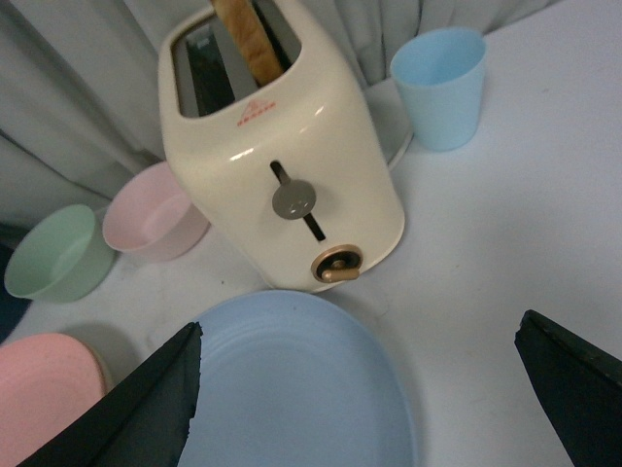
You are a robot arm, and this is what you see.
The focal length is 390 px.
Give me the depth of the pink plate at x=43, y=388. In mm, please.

Relative to the camera, the pink plate at x=43, y=388 sits at a depth of 362mm.

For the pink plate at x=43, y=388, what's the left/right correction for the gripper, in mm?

The off-center distance of the pink plate at x=43, y=388 from the gripper centerline is 262mm to the left.

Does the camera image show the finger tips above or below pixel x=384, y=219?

In the camera image, the finger tips are below pixel x=384, y=219.

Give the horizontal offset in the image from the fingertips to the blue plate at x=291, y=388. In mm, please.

To line the gripper up with the blue plate at x=291, y=388, it needs to move 23mm to the left.

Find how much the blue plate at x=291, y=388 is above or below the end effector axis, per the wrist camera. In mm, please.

In the gripper's frame, the blue plate at x=291, y=388 sits relative to its pointing line, up or down, at 166mm down.

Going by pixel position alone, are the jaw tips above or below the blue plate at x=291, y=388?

In the photo, the jaw tips are above the blue plate at x=291, y=388.

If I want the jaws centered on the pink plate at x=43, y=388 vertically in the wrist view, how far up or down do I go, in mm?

From the hand camera's perspective, the pink plate at x=43, y=388 is offset from the gripper centerline by 234mm down.

